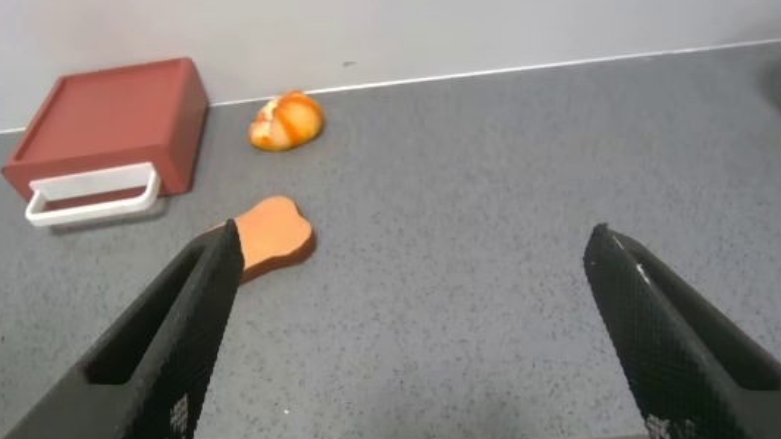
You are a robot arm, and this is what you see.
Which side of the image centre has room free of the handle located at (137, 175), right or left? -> right
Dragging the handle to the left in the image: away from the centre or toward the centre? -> away from the centre
